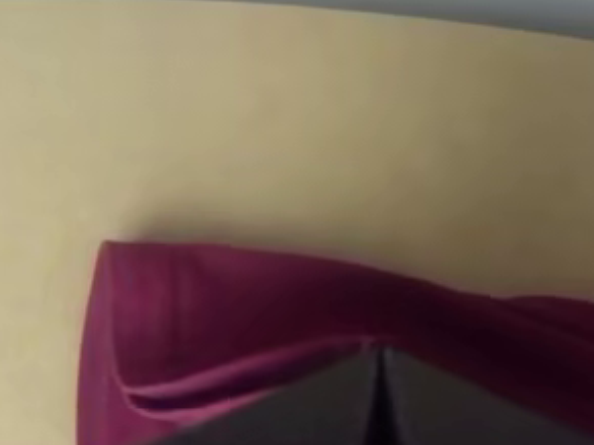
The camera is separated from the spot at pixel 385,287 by 10.9 in.
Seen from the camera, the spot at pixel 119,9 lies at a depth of 13.2 in.
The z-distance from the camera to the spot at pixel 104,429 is 9.1 in.
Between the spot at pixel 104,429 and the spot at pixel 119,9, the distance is 8.2 in.
